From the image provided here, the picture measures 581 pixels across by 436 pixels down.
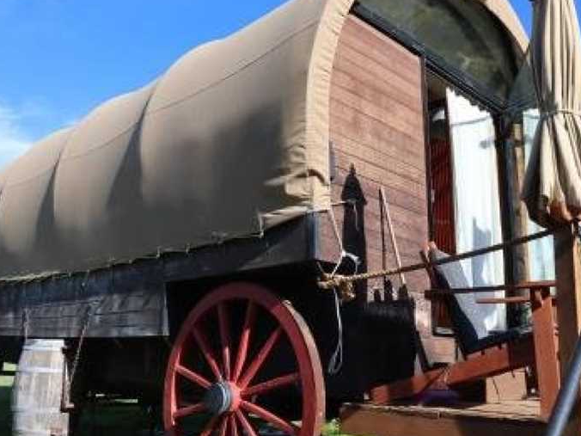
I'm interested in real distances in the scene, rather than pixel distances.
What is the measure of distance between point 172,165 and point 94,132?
6.18ft

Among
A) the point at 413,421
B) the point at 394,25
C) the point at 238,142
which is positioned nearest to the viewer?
the point at 413,421

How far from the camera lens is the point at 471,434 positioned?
3.79 meters

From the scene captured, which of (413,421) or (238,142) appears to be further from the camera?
(238,142)

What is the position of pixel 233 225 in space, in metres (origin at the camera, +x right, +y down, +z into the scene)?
(-0.37, 0.05, 4.94)

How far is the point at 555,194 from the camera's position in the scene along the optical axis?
11.1ft

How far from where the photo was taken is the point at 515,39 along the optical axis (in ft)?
22.4

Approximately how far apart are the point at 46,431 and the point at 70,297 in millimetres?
1174

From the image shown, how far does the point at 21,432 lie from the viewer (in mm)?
6697

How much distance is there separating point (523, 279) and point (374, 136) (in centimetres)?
259

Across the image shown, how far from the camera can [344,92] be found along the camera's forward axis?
5203mm

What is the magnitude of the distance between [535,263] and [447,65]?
6.70ft

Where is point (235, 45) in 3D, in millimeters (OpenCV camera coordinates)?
(-388, -1228, 5448)

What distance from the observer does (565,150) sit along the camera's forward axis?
11.2 feet

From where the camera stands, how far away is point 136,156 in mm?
5948

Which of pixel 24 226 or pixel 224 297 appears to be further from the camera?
pixel 24 226

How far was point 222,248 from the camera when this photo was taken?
16.6 feet

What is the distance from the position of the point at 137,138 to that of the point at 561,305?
363 cm

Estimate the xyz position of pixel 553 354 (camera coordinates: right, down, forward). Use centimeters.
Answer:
(125, 65, 375)

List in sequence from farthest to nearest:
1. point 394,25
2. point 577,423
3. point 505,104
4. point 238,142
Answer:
1. point 505,104
2. point 394,25
3. point 238,142
4. point 577,423

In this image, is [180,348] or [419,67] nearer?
[180,348]

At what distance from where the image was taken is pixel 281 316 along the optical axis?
4.63 meters

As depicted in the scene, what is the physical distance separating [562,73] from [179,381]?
328 cm
